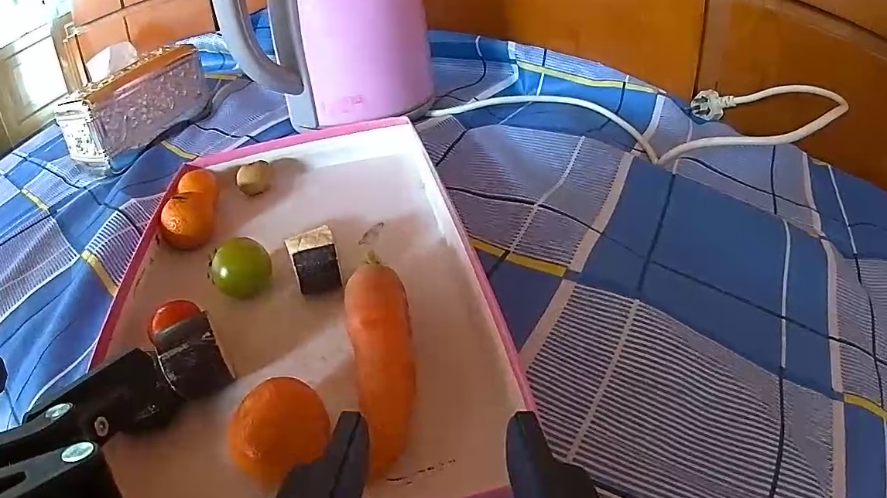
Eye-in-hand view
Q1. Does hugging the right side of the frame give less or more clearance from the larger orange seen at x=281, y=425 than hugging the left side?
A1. more

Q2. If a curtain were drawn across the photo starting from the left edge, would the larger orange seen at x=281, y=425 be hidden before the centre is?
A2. yes

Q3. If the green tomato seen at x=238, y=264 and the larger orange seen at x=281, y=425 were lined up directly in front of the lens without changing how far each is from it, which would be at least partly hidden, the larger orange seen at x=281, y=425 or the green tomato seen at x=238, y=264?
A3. the green tomato

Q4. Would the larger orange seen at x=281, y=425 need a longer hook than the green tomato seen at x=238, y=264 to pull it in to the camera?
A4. no

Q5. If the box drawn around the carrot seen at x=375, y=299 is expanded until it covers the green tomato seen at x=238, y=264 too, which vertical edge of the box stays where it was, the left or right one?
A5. right

